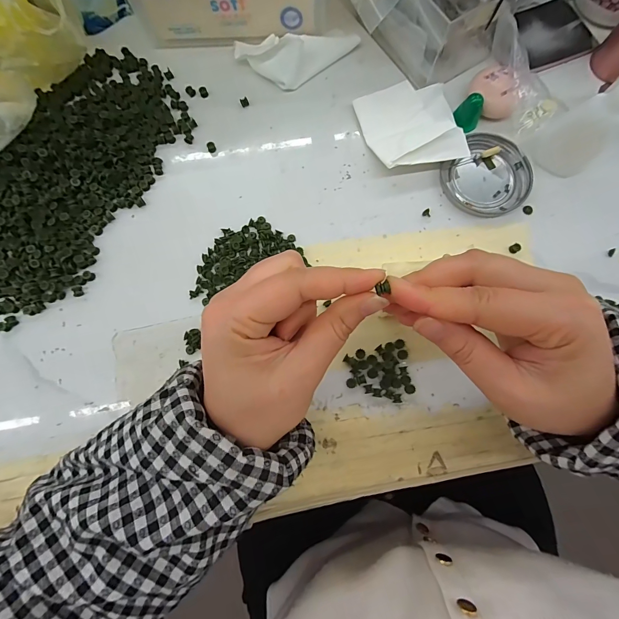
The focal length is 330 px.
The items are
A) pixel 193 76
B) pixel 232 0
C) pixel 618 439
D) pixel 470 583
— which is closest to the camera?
pixel 618 439

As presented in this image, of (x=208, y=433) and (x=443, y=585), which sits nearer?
(x=208, y=433)

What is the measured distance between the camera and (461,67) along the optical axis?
31.5cm

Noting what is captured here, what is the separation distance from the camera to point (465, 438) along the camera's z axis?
254 mm

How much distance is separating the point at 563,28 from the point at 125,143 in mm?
444

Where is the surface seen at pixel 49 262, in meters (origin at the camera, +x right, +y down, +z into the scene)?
(-0.209, -0.039, 0.279)

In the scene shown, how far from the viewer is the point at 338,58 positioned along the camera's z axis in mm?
318

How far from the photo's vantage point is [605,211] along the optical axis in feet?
0.93

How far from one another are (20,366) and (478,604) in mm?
358

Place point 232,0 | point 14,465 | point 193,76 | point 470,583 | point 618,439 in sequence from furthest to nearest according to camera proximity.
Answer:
point 193,76 → point 232,0 → point 14,465 → point 470,583 → point 618,439

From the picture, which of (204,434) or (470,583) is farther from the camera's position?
(470,583)

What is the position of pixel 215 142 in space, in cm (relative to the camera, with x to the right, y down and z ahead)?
(-8.6, -15.4, 30.8)

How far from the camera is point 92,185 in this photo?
291mm

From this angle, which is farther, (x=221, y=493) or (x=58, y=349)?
(x=58, y=349)

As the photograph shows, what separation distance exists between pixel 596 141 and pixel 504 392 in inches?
9.53

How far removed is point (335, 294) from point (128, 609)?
0.20 meters

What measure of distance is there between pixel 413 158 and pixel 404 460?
0.808 feet

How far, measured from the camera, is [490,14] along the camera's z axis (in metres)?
0.26

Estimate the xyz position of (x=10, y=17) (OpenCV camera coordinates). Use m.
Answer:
(-0.141, -0.138, 0.159)

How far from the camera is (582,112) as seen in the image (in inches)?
9.83

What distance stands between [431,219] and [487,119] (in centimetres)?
11.7

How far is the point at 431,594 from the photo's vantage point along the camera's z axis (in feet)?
0.67

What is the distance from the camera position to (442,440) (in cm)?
25.6
